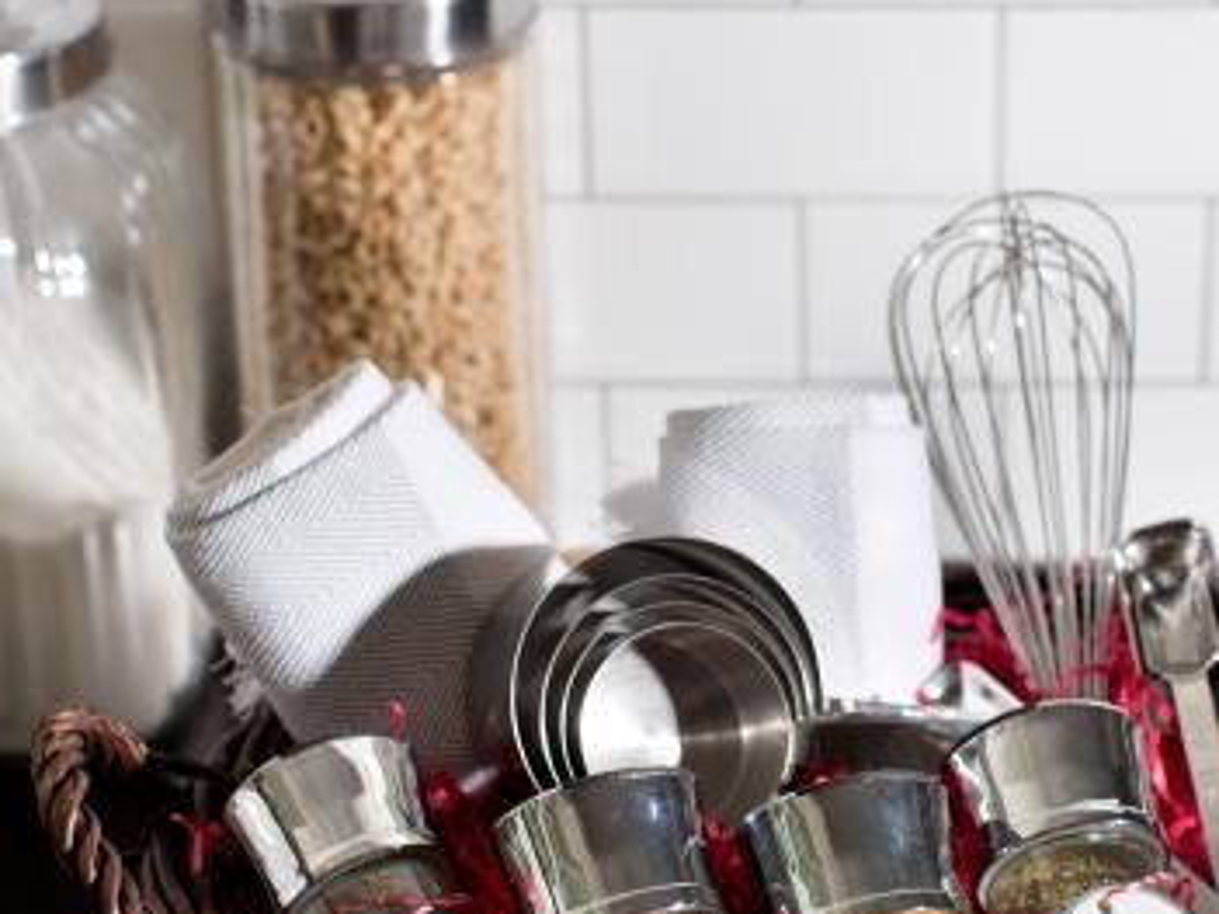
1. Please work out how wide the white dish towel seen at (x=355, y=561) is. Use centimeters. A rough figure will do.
approximately 8 centimeters
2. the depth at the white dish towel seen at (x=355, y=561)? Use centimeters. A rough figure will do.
approximately 121 centimeters
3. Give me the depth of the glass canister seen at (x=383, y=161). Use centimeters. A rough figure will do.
approximately 139 centimeters
